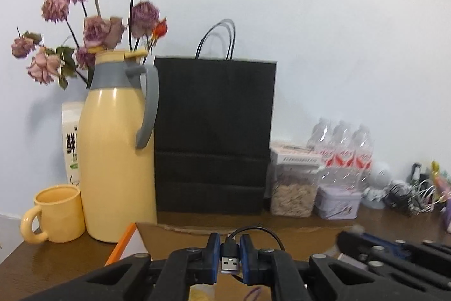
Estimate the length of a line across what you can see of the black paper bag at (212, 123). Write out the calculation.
True span: about 32.3 cm
Edges: (209, 213), (215, 58)
Span in pixels = sqrt((215 - 209)^2 + (213 - 58)^2) = 155 px
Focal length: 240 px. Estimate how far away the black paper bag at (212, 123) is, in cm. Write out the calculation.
Distance = focal length * true span / span in pixels = 240 * 32.3 / 155 = 50.0 cm
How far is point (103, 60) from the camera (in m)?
0.30
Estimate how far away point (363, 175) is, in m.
0.58
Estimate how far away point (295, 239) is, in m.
0.32
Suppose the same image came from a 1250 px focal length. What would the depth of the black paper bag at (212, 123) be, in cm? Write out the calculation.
Distance = focal length * true span / span in pixels = 1250 * 32.3 / 155 = 260.5 cm
